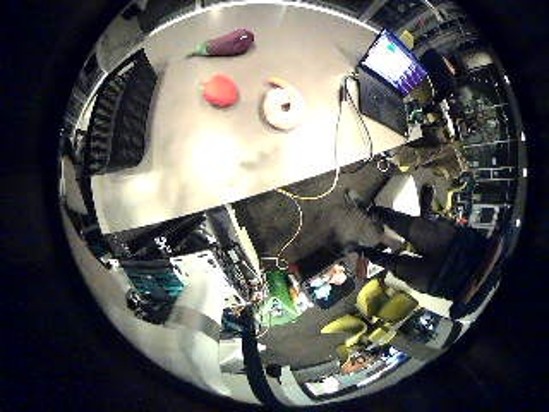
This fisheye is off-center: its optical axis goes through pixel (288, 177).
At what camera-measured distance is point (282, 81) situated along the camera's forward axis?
1.031 ft

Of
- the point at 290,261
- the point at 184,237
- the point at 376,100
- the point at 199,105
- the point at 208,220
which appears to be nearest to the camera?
the point at 199,105

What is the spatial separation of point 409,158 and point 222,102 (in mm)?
1971

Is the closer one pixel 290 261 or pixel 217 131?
pixel 217 131

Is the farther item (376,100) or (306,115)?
(376,100)

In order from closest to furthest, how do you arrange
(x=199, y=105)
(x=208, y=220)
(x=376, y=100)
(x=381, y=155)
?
(x=199, y=105) < (x=376, y=100) < (x=208, y=220) < (x=381, y=155)

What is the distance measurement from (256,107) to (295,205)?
832mm

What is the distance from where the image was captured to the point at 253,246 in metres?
0.82

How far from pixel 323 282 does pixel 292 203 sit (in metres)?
0.76

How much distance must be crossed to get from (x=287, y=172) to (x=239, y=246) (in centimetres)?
54.2

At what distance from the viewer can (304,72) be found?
367 mm

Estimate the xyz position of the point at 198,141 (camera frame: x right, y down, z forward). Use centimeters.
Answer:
(-23.9, -7.9, 28.2)

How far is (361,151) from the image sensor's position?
0.42 m

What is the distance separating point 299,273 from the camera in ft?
3.03

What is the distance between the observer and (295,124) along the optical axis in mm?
327

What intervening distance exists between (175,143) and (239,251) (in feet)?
1.95

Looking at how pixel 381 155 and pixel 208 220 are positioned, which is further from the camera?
pixel 381 155

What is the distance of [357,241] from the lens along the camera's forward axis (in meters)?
1.18

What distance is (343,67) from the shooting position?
418 mm

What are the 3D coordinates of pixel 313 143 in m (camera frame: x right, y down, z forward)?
(0.064, -0.085, 0.366)

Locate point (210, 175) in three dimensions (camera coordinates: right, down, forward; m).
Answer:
(-0.202, 0.009, 0.290)

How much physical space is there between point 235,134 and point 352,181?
45.65 inches

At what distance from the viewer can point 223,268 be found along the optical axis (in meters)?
0.24
